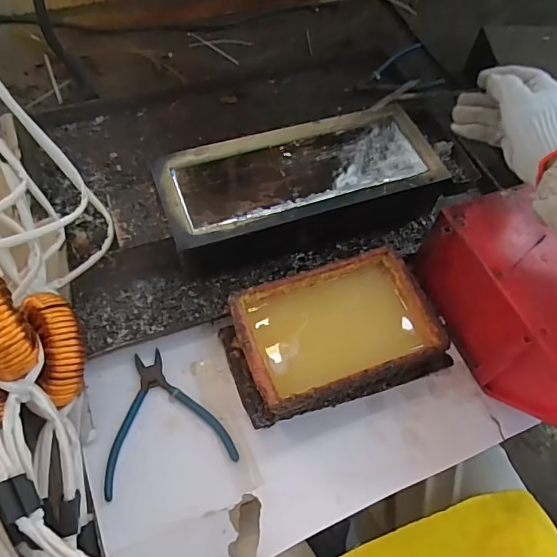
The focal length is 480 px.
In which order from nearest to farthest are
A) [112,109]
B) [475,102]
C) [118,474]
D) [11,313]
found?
[11,313] < [118,474] < [475,102] < [112,109]

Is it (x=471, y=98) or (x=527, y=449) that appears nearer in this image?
(x=471, y=98)

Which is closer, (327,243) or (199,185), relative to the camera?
(199,185)

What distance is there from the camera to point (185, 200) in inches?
21.40

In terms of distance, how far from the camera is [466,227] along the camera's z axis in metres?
0.508

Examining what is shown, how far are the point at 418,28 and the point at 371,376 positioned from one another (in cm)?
78.2

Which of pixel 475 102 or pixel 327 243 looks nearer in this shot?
pixel 475 102

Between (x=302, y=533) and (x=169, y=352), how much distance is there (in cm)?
22.8

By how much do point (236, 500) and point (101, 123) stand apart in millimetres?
556

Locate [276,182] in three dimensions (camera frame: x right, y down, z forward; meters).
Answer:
(-0.002, -0.114, 0.566)

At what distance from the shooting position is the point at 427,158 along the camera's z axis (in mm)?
599

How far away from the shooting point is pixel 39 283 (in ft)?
1.604

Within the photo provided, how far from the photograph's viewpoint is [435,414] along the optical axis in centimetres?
51.4

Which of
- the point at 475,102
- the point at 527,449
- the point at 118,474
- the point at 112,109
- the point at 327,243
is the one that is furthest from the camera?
the point at 527,449

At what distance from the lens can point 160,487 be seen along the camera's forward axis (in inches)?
18.25

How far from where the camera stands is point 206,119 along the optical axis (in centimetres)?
73.1

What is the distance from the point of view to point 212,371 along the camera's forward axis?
525 mm

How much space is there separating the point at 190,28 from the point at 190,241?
0.552 metres

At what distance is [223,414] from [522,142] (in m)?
0.392

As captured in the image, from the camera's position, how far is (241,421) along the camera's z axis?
19.47 inches

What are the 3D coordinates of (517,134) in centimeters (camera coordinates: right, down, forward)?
(22.2, -13.4, 44.4)

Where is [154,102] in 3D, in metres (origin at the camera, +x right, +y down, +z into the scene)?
(-0.192, -0.272, 0.740)

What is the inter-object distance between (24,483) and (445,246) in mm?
457
